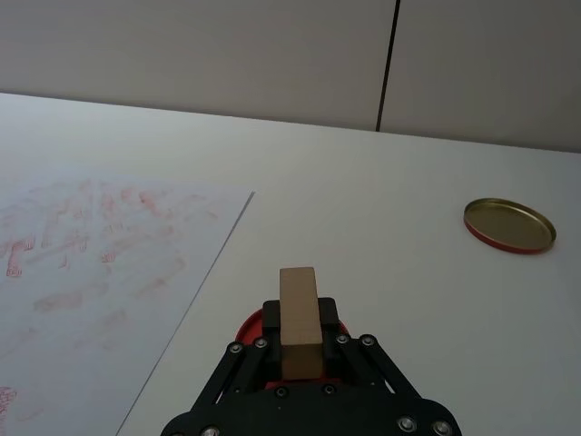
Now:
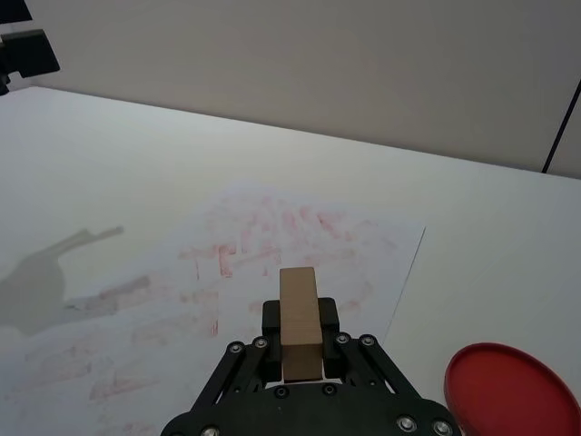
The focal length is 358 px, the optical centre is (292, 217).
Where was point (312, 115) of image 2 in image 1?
[153, 92]
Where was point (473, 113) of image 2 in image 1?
[305, 76]
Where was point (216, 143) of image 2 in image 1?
[38, 130]
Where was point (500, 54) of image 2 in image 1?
[316, 15]
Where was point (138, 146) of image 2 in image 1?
out of view
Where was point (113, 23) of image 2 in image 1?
out of view
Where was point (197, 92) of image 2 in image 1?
[18, 73]
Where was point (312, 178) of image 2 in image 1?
[143, 157]
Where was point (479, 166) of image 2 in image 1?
[319, 129]
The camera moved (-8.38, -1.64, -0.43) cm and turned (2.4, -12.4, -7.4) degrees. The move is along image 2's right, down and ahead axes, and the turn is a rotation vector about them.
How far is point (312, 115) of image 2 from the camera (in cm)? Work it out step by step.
Same point in image 1: (153, 92)
Lens distortion: small
Corrected for the turn = (153, 92) rotated by (-2.4, 12.4, 7.4) degrees = (252, 104)
Parallax in x = 252 - 312 = -60 px
Pixels from centre = 252 - 292 = -40 px
Depth = (focal length * move right - pixels from centre * move ahead) / parallax = (358 * (-8.38) - (-40) * (-0.43)) / (-60) = (-3000.04 - 17.2) / (-60) = -3017.24 / (-60) = 50.3 cm
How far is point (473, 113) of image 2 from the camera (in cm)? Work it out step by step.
Same point in image 1: (305, 76)
Lens distortion: small
Corrected for the turn = (305, 76) rotated by (-2.4, 12.4, 7.4) degrees = (401, 96)
Parallax in x = 401 - 473 = -72 px
Pixels from centre = 401 - 292 = 109 px
Depth = (focal length * move right - pixels from centre * move ahead) / parallax = (358 * (-8.38) - 109 * (-0.43)) / (-72) = (-3000.04 - (-46.87)) / (-72) = -2953.17 / (-72) = 41.0 cm
